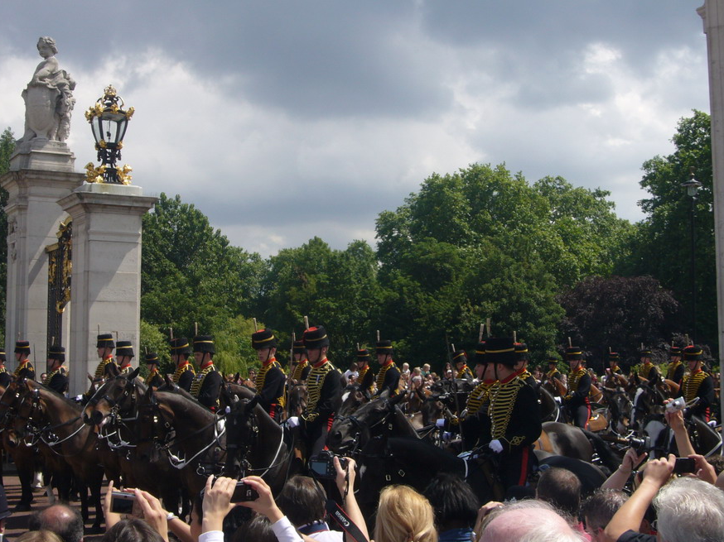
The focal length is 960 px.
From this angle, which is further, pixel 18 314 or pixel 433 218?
pixel 433 218

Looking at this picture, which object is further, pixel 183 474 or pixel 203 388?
pixel 203 388

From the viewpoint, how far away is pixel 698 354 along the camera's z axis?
1315cm

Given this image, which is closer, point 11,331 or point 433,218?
point 11,331

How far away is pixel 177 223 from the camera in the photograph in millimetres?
67288

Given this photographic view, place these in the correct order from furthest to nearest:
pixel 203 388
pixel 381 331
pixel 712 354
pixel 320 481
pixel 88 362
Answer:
pixel 381 331 → pixel 712 354 → pixel 88 362 → pixel 203 388 → pixel 320 481

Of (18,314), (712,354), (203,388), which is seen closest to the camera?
(203,388)

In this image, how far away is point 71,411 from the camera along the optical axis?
13479 millimetres

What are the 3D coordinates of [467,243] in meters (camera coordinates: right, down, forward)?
(6.51, -1.68, 58.96)

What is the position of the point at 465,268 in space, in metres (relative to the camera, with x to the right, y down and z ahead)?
(5.76, -0.14, 53.00)

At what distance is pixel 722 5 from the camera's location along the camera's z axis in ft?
31.0

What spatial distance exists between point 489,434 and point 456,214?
5029cm

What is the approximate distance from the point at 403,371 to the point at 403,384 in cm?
449

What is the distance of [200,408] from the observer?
10522mm

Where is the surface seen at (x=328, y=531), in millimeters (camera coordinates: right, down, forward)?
(-176, 1369, 5033)

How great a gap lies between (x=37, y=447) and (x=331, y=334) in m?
46.8

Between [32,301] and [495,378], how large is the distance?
13.9 meters

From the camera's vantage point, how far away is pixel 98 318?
17.4 metres

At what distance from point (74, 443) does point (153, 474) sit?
2.59 m

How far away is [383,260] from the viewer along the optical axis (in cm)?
6367

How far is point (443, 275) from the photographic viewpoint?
5385 cm

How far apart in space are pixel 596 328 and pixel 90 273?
29.9 metres

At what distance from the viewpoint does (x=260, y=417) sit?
10.2m
